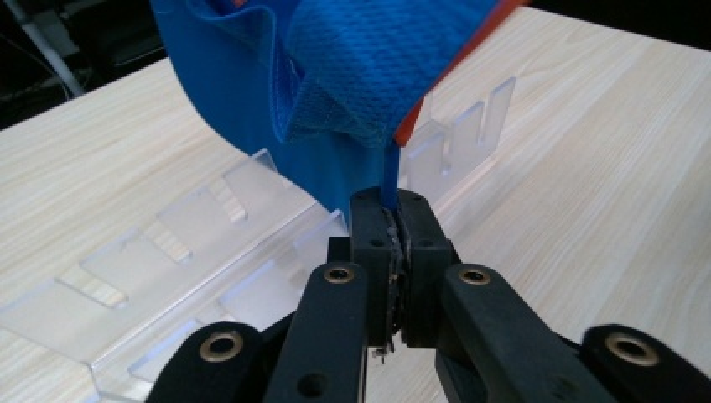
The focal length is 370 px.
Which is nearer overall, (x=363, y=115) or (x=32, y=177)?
(x=363, y=115)

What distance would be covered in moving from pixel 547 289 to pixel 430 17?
7.48 inches

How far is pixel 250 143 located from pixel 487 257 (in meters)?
0.16

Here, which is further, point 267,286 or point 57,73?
point 57,73

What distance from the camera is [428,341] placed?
0.275 feet

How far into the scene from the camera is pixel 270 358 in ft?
0.21

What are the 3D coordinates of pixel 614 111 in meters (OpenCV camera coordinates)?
(0.222, -0.077, 0.309)

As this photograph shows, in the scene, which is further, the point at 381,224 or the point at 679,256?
the point at 679,256

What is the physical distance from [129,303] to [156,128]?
20.3cm

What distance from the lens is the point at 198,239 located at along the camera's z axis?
0.21 metres

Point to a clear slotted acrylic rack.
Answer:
[192,244]

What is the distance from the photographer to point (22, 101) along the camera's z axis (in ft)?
5.31

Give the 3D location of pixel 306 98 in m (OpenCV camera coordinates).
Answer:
(-0.013, -0.027, 0.096)

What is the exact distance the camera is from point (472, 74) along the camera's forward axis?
0.36 metres

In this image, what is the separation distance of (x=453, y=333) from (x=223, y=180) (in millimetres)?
172

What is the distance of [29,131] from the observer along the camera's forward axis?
0.36 metres

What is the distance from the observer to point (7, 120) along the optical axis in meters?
1.53

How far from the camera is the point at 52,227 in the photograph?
274mm
